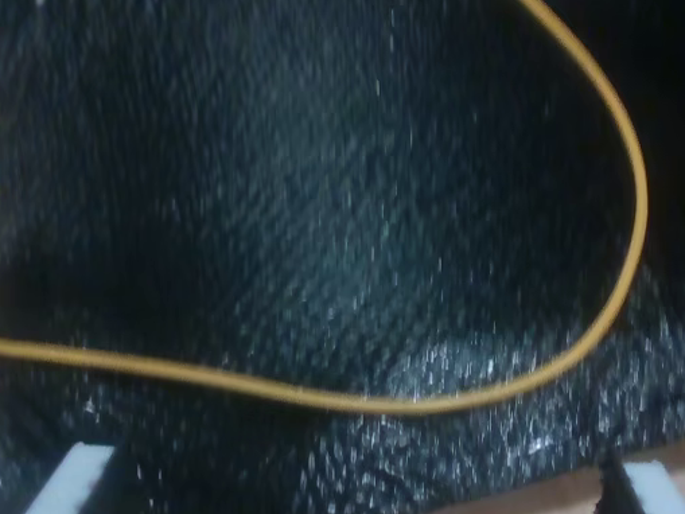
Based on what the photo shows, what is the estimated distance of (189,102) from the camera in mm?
421

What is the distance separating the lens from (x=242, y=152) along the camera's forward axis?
40.6 centimetres

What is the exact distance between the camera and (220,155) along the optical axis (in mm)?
406

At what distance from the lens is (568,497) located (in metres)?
0.34
